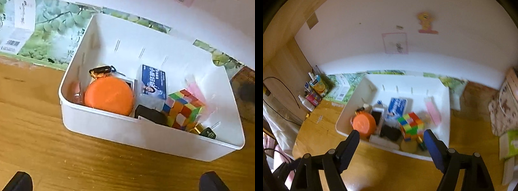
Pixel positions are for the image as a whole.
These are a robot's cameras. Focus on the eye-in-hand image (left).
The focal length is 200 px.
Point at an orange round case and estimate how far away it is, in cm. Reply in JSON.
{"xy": [109, 97], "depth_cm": 28.7}
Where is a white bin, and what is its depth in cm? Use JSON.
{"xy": [147, 135], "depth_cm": 27.9}
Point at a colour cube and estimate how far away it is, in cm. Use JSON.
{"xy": [184, 107], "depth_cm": 31.0}
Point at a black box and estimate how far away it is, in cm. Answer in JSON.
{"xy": [150, 115], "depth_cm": 33.2}
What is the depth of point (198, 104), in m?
0.331
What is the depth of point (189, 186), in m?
0.310
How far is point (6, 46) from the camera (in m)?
0.373
